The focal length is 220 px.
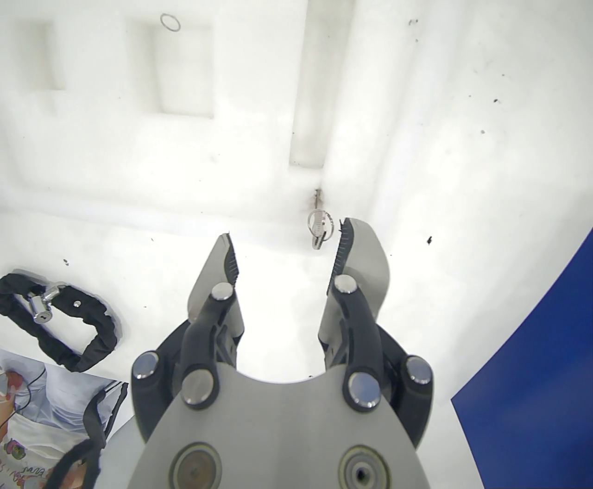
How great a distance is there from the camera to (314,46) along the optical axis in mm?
110

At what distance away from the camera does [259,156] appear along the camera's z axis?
0.459 feet

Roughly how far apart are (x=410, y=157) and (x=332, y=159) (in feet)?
0.157

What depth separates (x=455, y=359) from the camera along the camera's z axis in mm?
272

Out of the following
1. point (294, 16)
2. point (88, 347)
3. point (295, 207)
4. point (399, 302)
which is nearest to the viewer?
point (294, 16)

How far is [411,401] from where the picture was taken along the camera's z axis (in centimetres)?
6.0

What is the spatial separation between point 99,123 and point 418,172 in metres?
0.226

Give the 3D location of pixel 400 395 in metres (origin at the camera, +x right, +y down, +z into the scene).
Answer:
(0.033, 0.047, 0.062)

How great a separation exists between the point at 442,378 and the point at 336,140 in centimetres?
35.9

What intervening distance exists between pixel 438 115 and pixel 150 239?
0.270m

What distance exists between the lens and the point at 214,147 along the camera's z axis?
0.139 meters

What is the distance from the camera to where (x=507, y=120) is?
14.0 cm

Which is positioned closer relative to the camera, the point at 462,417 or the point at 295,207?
the point at 295,207

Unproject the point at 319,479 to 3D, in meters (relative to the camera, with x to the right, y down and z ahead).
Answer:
(0.006, 0.051, 0.043)

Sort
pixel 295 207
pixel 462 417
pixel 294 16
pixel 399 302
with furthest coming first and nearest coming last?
1. pixel 462 417
2. pixel 399 302
3. pixel 295 207
4. pixel 294 16

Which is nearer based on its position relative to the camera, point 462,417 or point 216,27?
point 216,27

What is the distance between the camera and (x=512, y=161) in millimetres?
153

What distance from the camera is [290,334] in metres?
0.276

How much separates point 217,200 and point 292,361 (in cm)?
25.8

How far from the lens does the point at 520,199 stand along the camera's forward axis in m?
0.167

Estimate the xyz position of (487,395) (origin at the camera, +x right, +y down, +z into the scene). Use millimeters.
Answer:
(287, 229, 291)

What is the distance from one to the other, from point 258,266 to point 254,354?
0.514 feet

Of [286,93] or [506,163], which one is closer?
[286,93]
